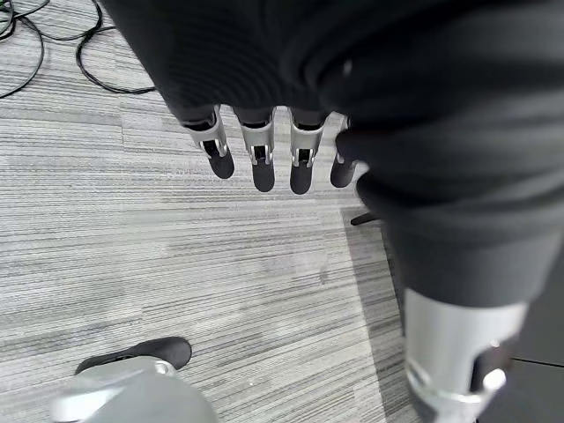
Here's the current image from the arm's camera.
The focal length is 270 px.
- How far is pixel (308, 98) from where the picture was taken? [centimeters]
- Close to 8.4 cm.
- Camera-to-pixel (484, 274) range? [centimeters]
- Roughly 6.2 cm from the viewpoint.
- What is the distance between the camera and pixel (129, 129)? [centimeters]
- It's roughly 59.5 cm from the lens.
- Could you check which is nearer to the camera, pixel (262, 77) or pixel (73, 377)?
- Pixel (262, 77) is closest.
